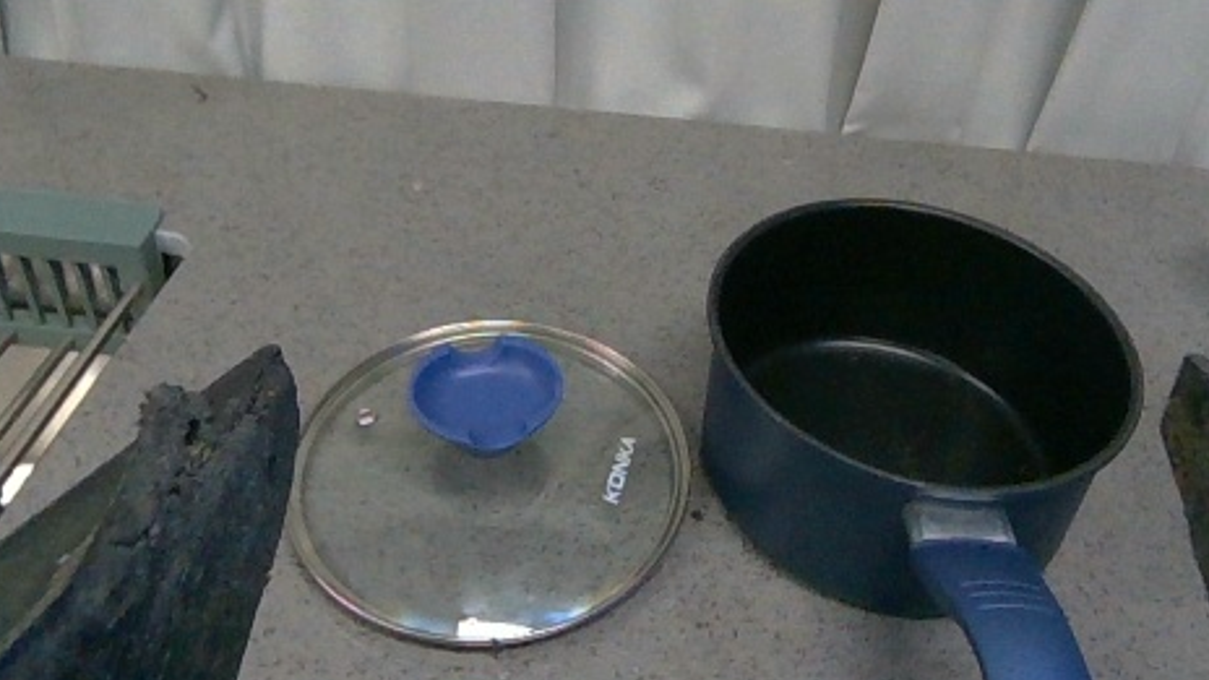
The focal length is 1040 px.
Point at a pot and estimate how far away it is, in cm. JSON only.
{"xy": [926, 389], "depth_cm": 50.2}
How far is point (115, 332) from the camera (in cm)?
60.4
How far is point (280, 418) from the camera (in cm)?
9.3
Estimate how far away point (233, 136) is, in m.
0.667
